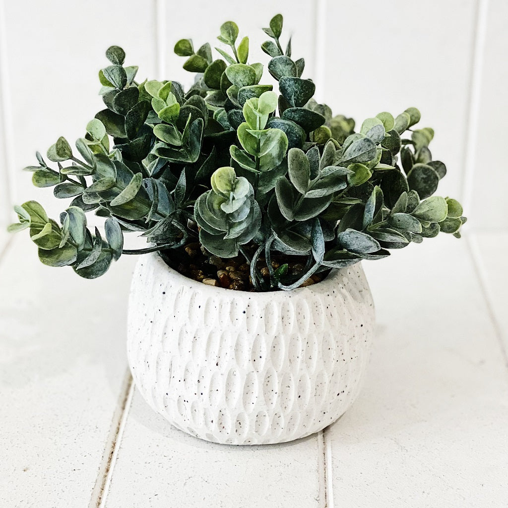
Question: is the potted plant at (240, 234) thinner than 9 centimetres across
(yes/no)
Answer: no

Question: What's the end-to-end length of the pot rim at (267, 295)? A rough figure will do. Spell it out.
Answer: eleven centimetres

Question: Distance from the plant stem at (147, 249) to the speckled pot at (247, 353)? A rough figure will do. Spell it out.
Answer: seven centimetres

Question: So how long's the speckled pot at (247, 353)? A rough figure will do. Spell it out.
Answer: twelve centimetres

